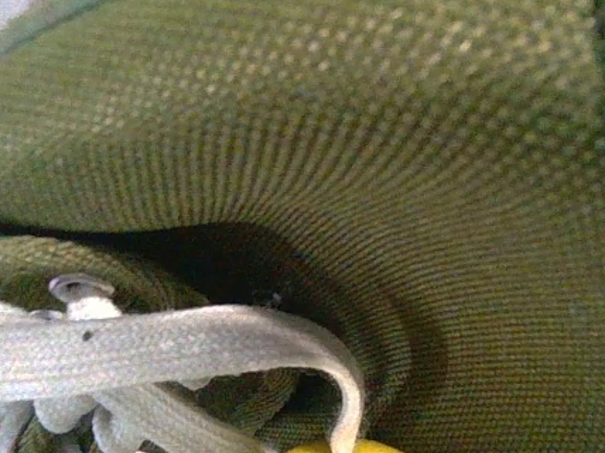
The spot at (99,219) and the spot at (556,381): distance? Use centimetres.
6.6 cm
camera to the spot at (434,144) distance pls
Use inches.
2.2 in
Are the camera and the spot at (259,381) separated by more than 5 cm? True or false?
true
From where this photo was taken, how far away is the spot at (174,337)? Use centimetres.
7.5 cm
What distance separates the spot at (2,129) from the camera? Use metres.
0.066 m
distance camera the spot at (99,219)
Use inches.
3.0 in
